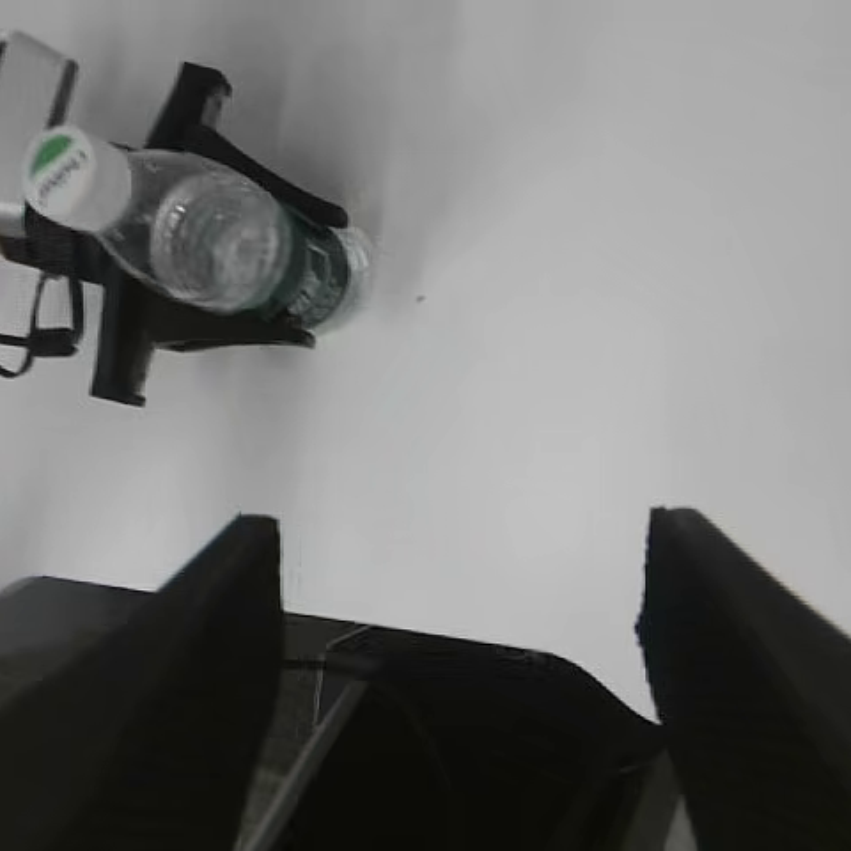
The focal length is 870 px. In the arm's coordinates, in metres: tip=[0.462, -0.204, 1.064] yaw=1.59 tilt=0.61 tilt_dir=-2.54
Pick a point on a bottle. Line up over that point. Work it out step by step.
Bottle: pixel (296, 273)
Where the gripper would land: (684, 490)
Error right in the picture ≈ -0.157 m
Error up in the picture ≈ 0.097 m
Picture right, in the arm's axes = (cos(yaw), sin(yaw)) = (cos(1.59), sin(1.59)) = (-0.019, 1.000)
Picture up, in the arm's axes = (-sin(yaw), cos(yaw)) = (-1.000, -0.019)
Move = error right × picture right + error up × picture up = -0.157 × (-0.019, 1.000) + 0.097 × (-1.000, -0.019) = (-0.094, -0.159) m
Goal = tip + move = (0.462, -0.204) + (-0.094, -0.159) = (0.368, -0.363) m
Length of the move = √((-0.094)² + (-0.159)²) = 0.185 m
Lined up before the move (within 0.02 m)? 0.185 ≥ 0.02, so no
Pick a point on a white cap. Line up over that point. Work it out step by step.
White cap: pixel (75, 176)
Where the gripper would land: (684, 490)
Error right in the picture ≈ -0.186 m
Error up in the picture ≈ 0.114 m
Picture right, in the arm's axes = (cos(yaw), sin(yaw)) = (cos(1.59), sin(1.59)) = (-0.019, 1.000)
Picture up, in the arm's axes = (-sin(yaw), cos(yaw)) = (-1.000, -0.019)
Move = error right × picture right + error up × picture up = -0.186 × (-0.019, 1.000) + 0.114 × (-1.000, -0.019) = (-0.110, -0.188) m
Goal = tip + move = (0.462, -0.204) + (-0.110, -0.188) = (0.352, -0.392) m
Length of the move = √((-0.110)² + (-0.188)²) = 0.218 m
Lined up before the move (within 0.02 m)? 0.218 ≥ 0.02, so no
